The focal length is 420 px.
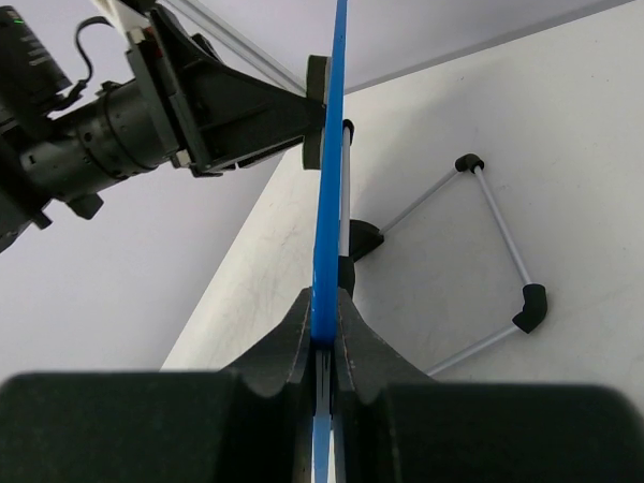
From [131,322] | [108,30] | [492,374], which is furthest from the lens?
[131,322]

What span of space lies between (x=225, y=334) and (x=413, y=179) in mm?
362

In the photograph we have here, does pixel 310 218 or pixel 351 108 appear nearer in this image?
pixel 310 218

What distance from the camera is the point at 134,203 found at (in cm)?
79.2

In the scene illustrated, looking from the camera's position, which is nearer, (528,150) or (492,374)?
(492,374)

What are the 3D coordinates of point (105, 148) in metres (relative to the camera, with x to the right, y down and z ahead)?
(-0.144, -0.062, 0.280)

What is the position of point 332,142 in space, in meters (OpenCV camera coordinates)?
(0.003, -0.031, 0.133)

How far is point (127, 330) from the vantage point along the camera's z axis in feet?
2.713

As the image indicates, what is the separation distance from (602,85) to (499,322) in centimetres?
16.0

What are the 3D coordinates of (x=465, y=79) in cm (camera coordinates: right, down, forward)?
(13.5, -15.2, 39.5)

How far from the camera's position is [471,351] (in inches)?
9.34

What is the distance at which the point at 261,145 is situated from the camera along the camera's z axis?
0.272 meters

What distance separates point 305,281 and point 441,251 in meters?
0.197

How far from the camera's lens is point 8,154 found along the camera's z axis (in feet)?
0.921

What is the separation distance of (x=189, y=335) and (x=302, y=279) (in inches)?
15.18

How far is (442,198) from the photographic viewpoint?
33.3 centimetres

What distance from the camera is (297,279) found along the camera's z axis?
48.5cm

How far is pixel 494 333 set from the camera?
23.0 cm

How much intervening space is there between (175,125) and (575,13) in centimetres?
31.3

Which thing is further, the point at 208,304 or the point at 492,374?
the point at 208,304

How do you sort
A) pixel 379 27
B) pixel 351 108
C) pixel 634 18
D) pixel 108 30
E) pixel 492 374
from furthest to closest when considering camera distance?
pixel 108 30
pixel 351 108
pixel 379 27
pixel 634 18
pixel 492 374

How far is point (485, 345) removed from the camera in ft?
0.760

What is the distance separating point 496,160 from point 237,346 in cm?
38.6
